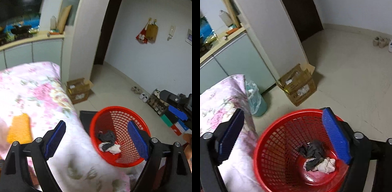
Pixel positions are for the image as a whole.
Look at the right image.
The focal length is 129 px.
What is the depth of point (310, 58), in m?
1.63
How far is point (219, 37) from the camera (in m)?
1.42
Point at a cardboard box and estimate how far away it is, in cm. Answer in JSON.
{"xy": [297, 87], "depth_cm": 106.3}
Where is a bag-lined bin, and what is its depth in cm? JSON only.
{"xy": [255, 99], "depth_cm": 114.1}
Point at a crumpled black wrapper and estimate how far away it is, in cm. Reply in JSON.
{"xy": [312, 149], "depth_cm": 30.2}
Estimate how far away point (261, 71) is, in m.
1.34
